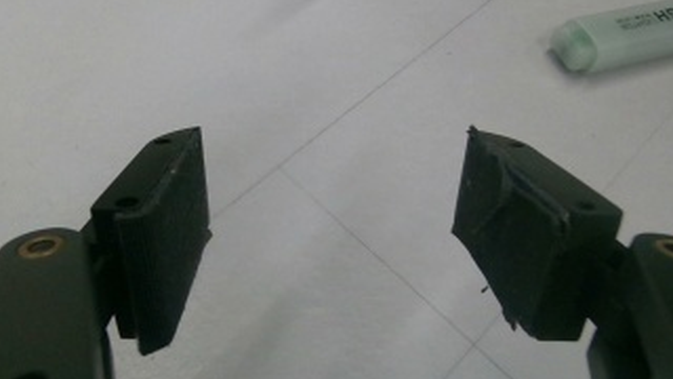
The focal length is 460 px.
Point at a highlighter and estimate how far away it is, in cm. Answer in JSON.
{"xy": [608, 41], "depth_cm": 18.2}
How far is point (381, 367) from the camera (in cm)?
14.2
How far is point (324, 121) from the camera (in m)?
0.188
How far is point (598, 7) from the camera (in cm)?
21.2
